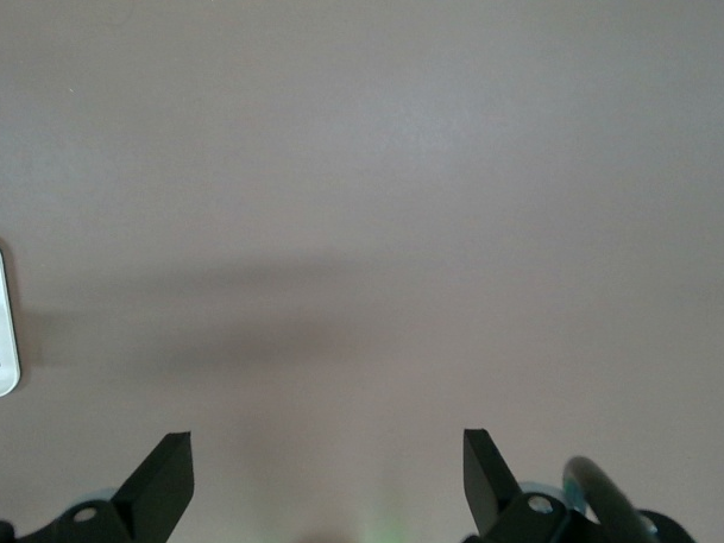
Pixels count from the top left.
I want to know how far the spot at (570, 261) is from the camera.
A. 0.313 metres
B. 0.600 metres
B

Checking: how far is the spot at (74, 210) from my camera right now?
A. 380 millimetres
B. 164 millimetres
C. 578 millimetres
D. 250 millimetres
C

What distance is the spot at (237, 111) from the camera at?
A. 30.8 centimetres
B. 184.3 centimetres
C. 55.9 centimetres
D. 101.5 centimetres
C

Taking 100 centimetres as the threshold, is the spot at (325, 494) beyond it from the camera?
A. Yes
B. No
B

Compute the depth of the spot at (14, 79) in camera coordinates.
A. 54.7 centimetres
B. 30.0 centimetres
A

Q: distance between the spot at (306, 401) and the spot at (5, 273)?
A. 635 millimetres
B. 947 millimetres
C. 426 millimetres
C

